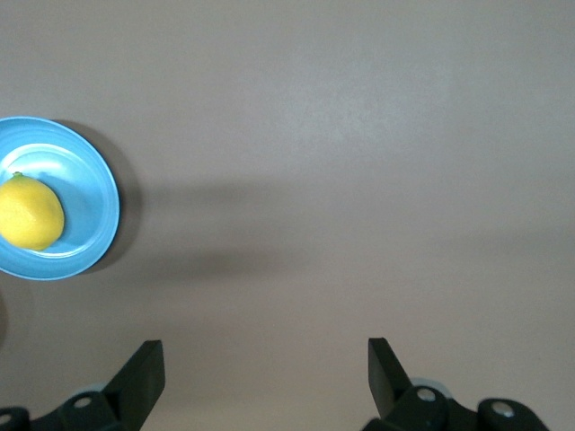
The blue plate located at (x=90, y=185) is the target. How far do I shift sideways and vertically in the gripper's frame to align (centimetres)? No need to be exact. Left: 23 cm and up: 7 cm.
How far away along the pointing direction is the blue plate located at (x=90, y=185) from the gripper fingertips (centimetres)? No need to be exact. 27 cm.
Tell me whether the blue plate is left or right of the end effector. Left.
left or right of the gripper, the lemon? Left.
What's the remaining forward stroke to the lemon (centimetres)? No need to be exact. 22 cm.
